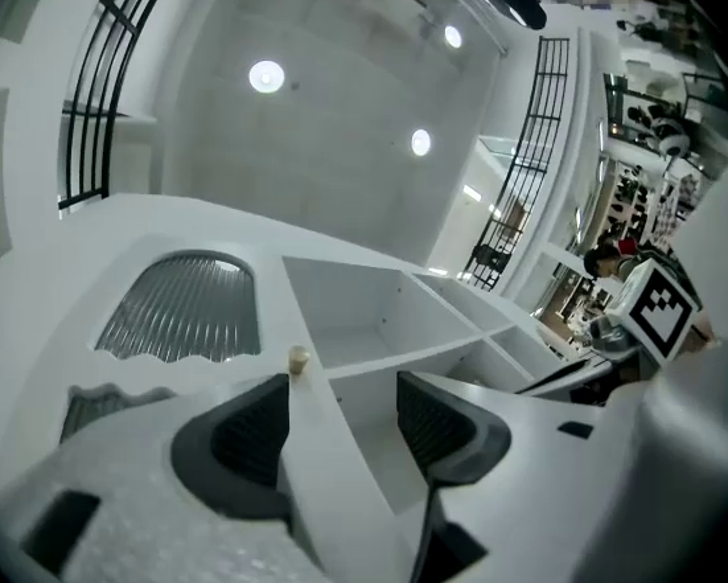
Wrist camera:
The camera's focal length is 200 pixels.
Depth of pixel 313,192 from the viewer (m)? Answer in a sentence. Along the camera's viewing axis, pixel 313,192 is 4.34 m out.
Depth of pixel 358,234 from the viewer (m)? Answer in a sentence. Along the camera's viewing axis, pixel 358,234 is 5.45 m out.
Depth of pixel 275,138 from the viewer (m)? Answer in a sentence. Along the camera's viewing axis, pixel 275,138 is 3.24 m out.
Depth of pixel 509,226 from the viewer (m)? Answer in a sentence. Along the camera's viewing axis, pixel 509,226 is 3.86 m out.
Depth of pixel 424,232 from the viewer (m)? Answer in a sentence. Along the camera's viewing axis, pixel 424,232 is 5.62 m out.
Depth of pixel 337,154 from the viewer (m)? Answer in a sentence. Along the camera's viewing axis, pixel 337,154 is 3.97 m out.
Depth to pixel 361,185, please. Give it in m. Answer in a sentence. Along the camera's viewing axis, pixel 361,185 is 4.66 m out.
